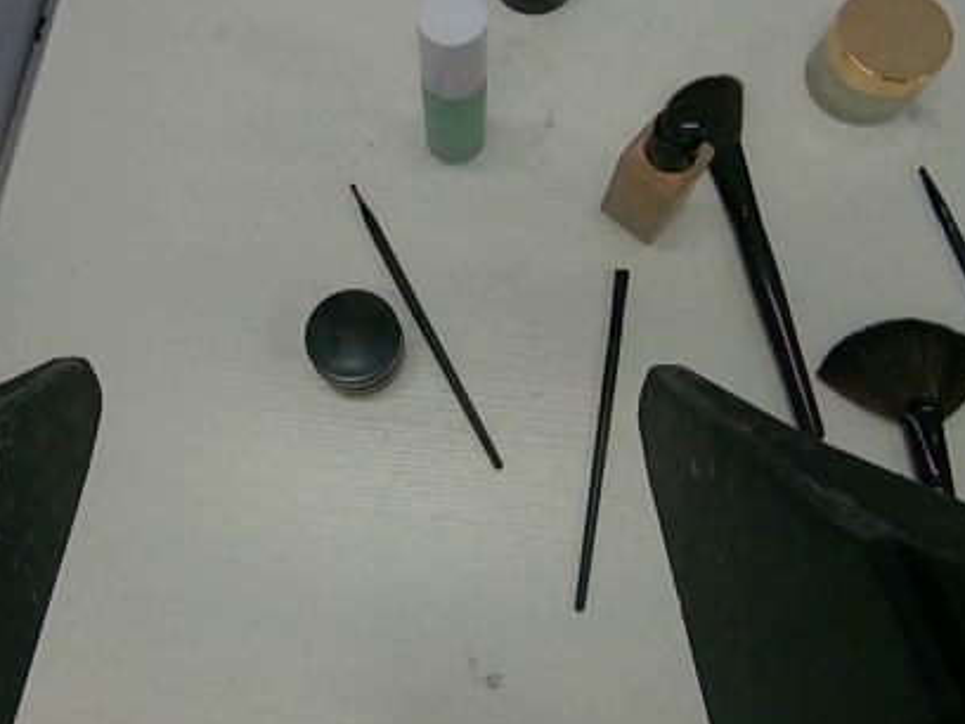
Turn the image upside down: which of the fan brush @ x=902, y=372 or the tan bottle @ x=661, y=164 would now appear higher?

the fan brush

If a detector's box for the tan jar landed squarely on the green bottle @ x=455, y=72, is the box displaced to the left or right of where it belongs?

left

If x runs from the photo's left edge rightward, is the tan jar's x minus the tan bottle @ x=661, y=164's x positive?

yes

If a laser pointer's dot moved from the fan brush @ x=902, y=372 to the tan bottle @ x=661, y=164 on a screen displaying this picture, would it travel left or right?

left

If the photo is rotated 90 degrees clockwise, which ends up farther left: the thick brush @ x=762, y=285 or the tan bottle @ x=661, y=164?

the thick brush

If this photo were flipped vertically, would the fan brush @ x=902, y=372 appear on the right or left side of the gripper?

right

